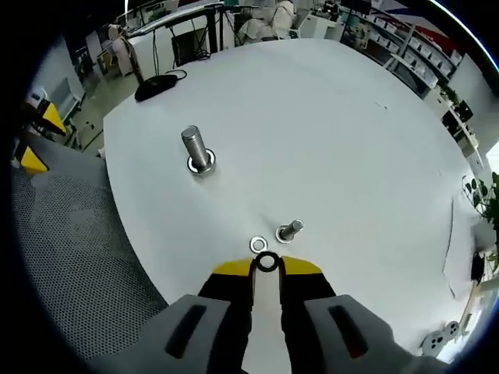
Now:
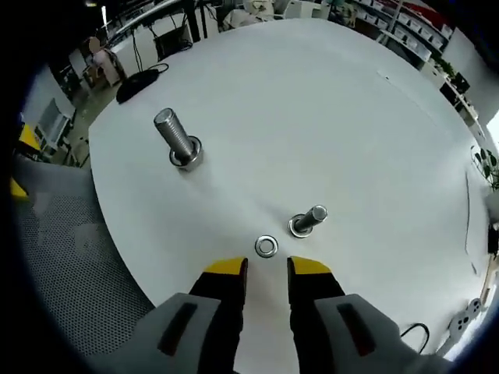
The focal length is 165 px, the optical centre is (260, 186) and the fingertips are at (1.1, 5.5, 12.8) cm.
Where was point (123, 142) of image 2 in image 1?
[140, 140]
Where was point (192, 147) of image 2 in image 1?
[208, 159]
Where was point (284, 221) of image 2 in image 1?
[272, 229]
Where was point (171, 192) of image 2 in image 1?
[185, 193]
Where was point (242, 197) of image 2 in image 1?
[243, 205]
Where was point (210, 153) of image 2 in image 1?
[220, 164]
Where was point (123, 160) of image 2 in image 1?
[140, 157]
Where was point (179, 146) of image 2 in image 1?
[198, 158]
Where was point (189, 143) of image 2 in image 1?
[205, 155]
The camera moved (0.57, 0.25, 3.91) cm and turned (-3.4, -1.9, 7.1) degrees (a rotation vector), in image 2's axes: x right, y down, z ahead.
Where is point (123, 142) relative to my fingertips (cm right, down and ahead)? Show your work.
In image 1: (140, 140)
Lens distortion: too large to triangulate
Estimated depth ≈ 18.3 cm
Right of the camera ≈ -21.3 cm
Down from the camera ≈ -6.8 cm
Offset = (right, down, depth) - fingertips = (-21.3, -6.8, 18.3) - (1.1, 5.5, 12.8) = (-22.4, -12.3, 5.5) cm
Would closing now pinch that exact spot? no
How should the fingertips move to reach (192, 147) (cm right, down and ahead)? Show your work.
In image 1: (208, 159)
Lens distortion: too large to triangulate
Estimated depth ≈ 14.7 cm
Right of the camera ≈ -6.5 cm
Down from the camera ≈ -3.7 cm
Offset = (right, down, depth) - fingertips = (-6.5, -3.7, 14.7) - (1.1, 5.5, 12.8) = (-7.6, -9.2, 1.9) cm
Would closing now pinch that exact spot? no
